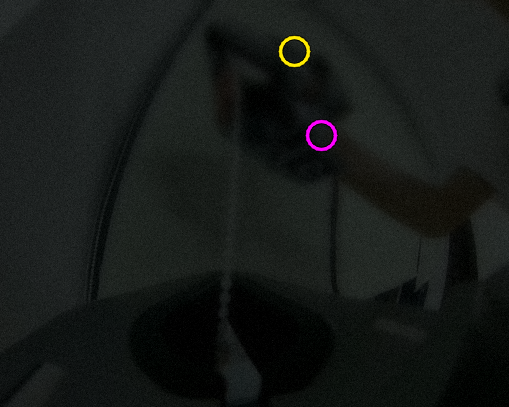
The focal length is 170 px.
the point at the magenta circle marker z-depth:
13.9 centimetres
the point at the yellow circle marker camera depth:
12.9 centimetres
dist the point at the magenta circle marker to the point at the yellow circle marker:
9.1 centimetres
